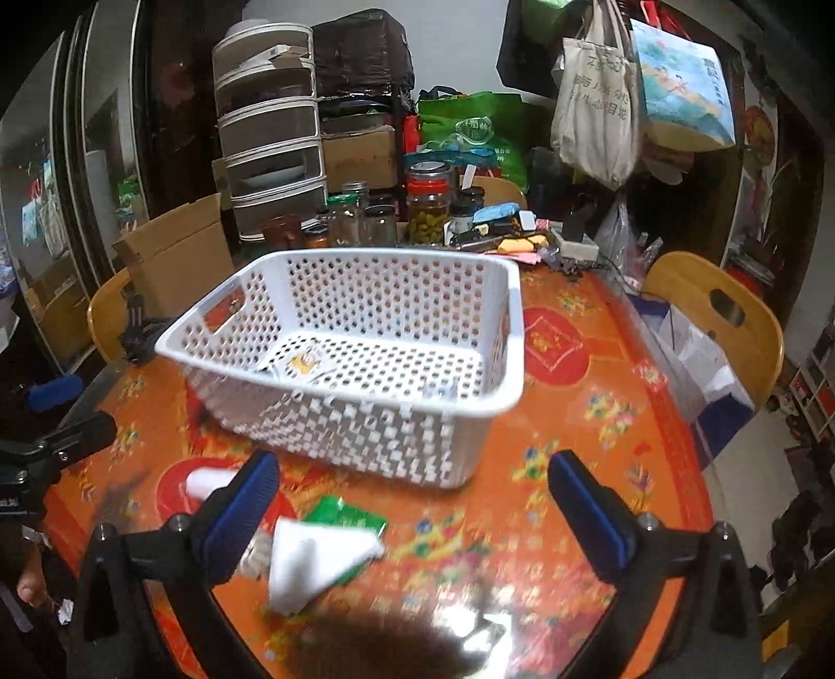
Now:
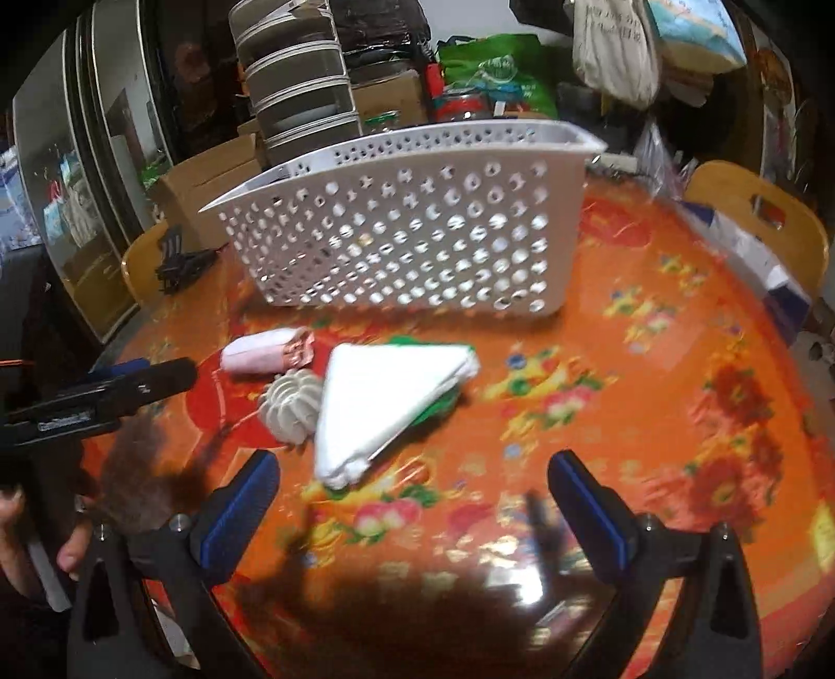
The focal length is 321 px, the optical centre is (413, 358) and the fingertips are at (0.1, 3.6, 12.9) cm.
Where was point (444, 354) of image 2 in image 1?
[358, 539]
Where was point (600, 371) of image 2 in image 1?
[493, 537]
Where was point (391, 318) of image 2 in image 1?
[326, 468]
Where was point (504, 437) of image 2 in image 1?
[405, 588]
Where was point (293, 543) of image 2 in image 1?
[258, 642]
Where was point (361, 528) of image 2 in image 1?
[305, 638]
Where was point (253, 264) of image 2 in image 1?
[204, 386]
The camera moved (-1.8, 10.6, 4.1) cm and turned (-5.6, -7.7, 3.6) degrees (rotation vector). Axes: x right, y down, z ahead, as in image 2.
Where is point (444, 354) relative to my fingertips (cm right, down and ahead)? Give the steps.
Match in image 1: (358, 539)
Lens distortion: too large to triangulate
Depth ≈ 16.2 cm
Right of the camera = (x - centre x) * depth / focal length = (444 - 413) * 16.2 / 321 = 1.6 cm
Down from the camera = (y - centre y) * depth / focal length = (354 - 358) * 16.2 / 321 = -0.2 cm
Offset = (right, down, depth) - fingertips = (1.6, -0.2, 16.2) - (0.1, 3.6, 12.9) = (1.5, -3.8, 3.3) cm
Would closing now pinch that exact spot? no
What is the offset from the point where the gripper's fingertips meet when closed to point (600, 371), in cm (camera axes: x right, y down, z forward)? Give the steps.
Match in image 1: (493, 537)
Lens distortion: too large to triangulate
Depth ≈ 17.8 cm
Right of the camera ≈ 11.8 cm
Down from the camera ≈ 0.8 cm
Offset = (right, down, depth) - fingertips = (11.8, 0.8, 17.8) - (0.1, 3.6, 12.9) = (11.7, -2.8, 4.9) cm
Would closing now pinch that exact spot? no
